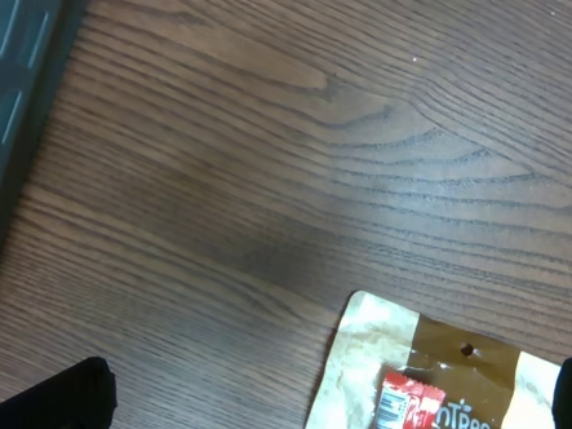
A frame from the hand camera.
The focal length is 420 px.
required lateral move for the red wrapper located at (411,399) = right
the red wrapper located at (411,399) forward separation from the gripper tips along the gripper's axis = 10 centimetres
hand lateral shift for the brown snack pouch located at (497,381) = right by 10 centimetres
TCP to the brown snack pouch located at (497,381) along tool axis = 12 centimetres
